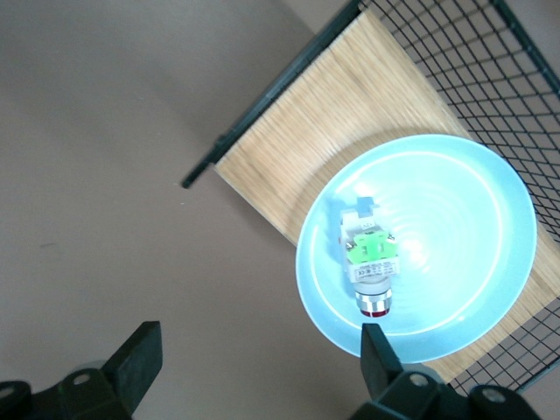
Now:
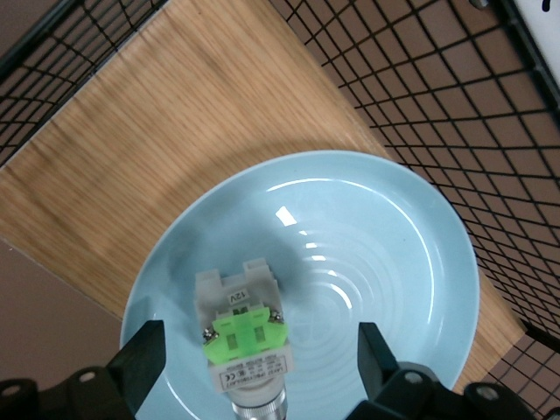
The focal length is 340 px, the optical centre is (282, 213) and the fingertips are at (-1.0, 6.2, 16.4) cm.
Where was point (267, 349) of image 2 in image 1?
[385, 257]
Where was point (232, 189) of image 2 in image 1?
[364, 160]
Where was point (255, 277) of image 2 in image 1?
[378, 214]
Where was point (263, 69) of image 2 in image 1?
[387, 81]
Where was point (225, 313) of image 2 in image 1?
[360, 234]
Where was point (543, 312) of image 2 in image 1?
out of view
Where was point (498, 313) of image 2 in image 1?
[555, 260]
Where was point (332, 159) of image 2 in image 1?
[430, 140]
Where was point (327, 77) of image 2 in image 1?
[429, 84]
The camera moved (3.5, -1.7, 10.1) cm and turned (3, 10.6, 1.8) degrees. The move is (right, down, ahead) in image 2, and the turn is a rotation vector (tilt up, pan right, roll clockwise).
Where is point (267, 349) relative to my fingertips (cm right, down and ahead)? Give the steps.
In image 1: (385, 257)
Lens distortion: small
Corrected for the turn = (385, 257) rotated by (-3, -10.6, -1.8) degrees = (321, 271)
Disparity in y = 271 - 349 = -78 px
Pixels from centre = 271 - 213 = 58 px
Depth = (focal length × move down - pixels from centre × move ahead) / disparity = (340 × (-1.7) - 58 × 10.1) / (-78) = (-578 - 585.8) / (-78) = -1163.8 / (-78) = 14.9 cm
Right of the camera = (x - centre x) × depth / focal length = (267 - 282) × 14.9 / 340 = -0.7 cm
Down from the camera = (y - centre y) × depth / focal length = (349 - 213) × 14.9 / 340 = 6.0 cm
Offset = (right, down, depth) - fingertips = (-0.7, 6.0, 14.9) - (-1.0, 6.2, 16.4) = (0.3, -0.2, -1.5) cm
Between the fingers? yes
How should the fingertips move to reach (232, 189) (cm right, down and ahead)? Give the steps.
In image 1: (364, 160)
Lens distortion: small
Corrected for the turn = (364, 160) rotated by (-3, -10.6, -1.8) degrees = (298, 178)
Disparity in x = 298 - 232 = 66 px
Pixels from centre = 298 - 282 = 16 px
Depth = (focal length × move right - pixels from centre × move ahead) / disparity = (340 × 3.5 - 16 × 10.1) / 66 = (1190 - 161.6) / 66 = 1028.4 / 66 = 15.6 cm
Right of the camera = (x - centre x) × depth / focal length = (232 - 282) × 15.6 / 340 = -2.3 cm
Down from the camera = (y - centre y) × depth / focal length = (189 - 213) × 15.6 / 340 = -1.1 cm
Offset = (right, down, depth) - fingertips = (-2.3, -1.1, 15.6) - (-1.0, 6.2, 16.4) = (-1.3, -7.3, -0.8) cm
Between the fingers? no
